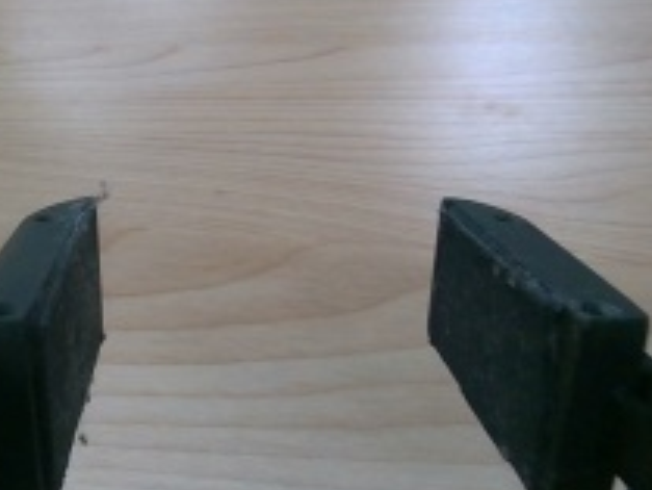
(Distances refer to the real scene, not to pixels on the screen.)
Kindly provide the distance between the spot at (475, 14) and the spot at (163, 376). about 180 millimetres
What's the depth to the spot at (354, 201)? about 201 millimetres
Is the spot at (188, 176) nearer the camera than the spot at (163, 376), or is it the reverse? the spot at (163, 376)
